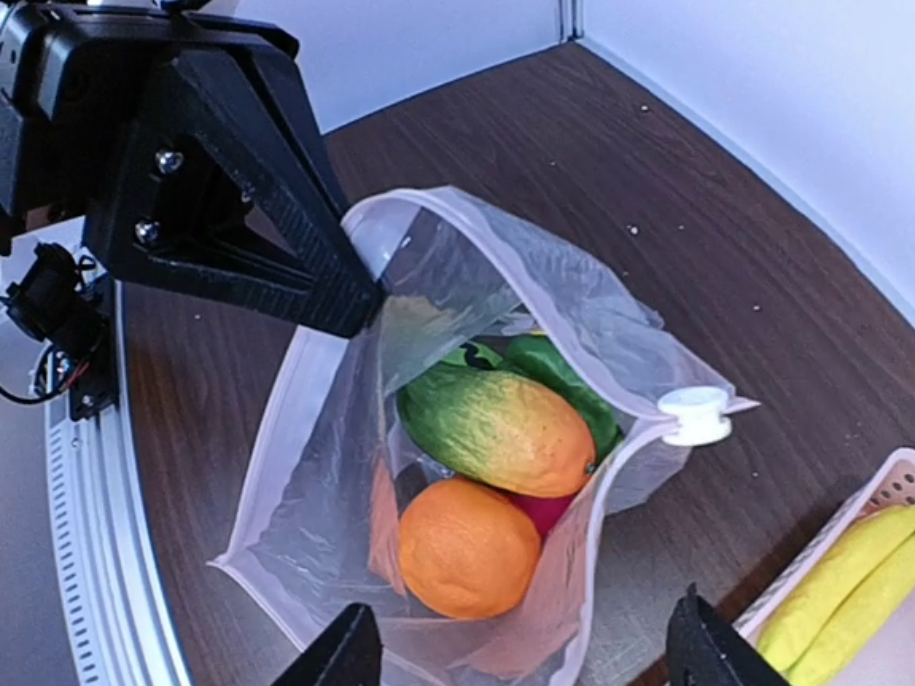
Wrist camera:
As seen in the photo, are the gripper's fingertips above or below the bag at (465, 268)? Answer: below
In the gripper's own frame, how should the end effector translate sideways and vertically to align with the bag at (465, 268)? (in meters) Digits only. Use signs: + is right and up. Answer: [-0.015, 0.049]
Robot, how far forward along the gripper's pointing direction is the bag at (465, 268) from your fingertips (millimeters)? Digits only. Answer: 70
